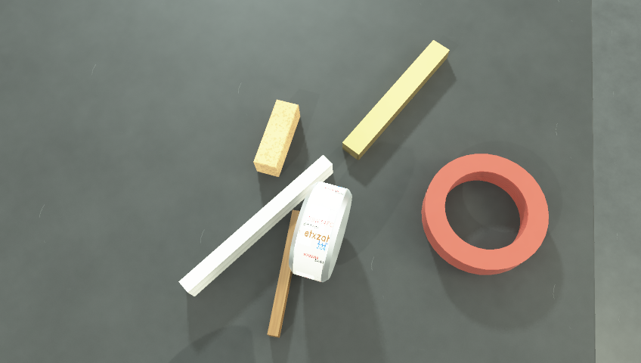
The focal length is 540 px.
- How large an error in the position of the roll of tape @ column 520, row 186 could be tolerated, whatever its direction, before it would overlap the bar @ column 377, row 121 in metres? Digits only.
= 0.072
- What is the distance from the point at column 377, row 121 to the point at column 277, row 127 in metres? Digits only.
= 0.101
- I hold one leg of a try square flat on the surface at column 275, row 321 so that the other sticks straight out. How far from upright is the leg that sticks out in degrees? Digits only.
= 1
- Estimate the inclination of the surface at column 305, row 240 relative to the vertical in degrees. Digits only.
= 61
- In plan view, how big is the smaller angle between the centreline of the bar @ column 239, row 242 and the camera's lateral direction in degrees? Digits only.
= 43
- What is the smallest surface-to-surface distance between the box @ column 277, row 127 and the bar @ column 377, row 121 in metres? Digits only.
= 0.053
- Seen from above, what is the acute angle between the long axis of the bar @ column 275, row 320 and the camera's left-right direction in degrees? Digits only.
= 80
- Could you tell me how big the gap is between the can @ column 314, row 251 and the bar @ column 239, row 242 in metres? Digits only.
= 0.013
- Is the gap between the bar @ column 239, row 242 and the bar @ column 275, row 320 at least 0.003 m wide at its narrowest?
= yes
